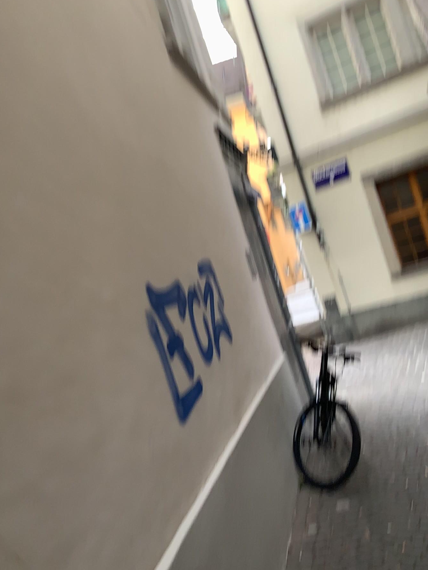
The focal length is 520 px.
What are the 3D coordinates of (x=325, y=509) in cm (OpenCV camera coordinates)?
(73, 146, 333)

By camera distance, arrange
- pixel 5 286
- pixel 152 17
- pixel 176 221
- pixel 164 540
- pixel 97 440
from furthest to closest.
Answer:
1. pixel 152 17
2. pixel 176 221
3. pixel 164 540
4. pixel 97 440
5. pixel 5 286

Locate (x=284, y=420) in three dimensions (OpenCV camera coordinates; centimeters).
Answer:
(57, 110, 416)

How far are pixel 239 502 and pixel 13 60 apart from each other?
204 centimetres

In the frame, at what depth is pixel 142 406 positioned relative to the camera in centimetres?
181

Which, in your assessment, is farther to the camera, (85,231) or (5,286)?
(85,231)

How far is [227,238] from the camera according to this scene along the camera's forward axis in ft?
13.9

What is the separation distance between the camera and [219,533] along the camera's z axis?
2.04 meters

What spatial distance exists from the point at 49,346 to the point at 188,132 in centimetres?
303

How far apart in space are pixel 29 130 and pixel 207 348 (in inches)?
62.2

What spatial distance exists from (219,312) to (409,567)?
1759 mm

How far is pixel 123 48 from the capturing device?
297 cm

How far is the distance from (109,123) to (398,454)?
3246 mm

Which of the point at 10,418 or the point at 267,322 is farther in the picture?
the point at 267,322

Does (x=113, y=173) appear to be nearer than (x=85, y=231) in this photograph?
No

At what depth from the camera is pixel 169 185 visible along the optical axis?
309cm

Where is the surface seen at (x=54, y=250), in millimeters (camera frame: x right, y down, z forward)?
(-481, -104, 1551)

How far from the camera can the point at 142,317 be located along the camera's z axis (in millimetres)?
2072

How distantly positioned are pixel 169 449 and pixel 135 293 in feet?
2.03

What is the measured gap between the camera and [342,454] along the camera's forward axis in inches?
164

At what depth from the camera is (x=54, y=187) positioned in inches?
65.7

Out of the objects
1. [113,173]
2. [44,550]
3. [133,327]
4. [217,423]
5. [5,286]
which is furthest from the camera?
[217,423]

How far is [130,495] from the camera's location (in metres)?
1.53
